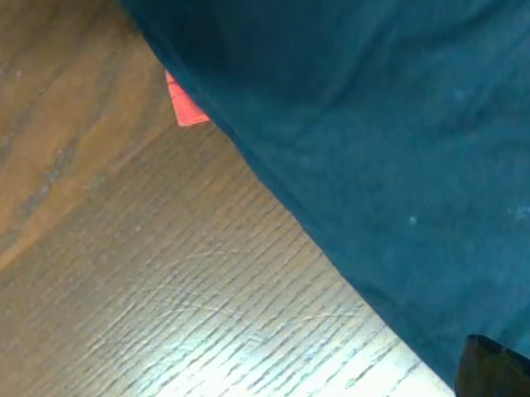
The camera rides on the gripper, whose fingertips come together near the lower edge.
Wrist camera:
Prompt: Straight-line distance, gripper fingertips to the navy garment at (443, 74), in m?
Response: 0.168 meters.

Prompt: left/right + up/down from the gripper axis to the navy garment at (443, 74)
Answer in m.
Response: 0.095 meters right, then 0.035 meters up.

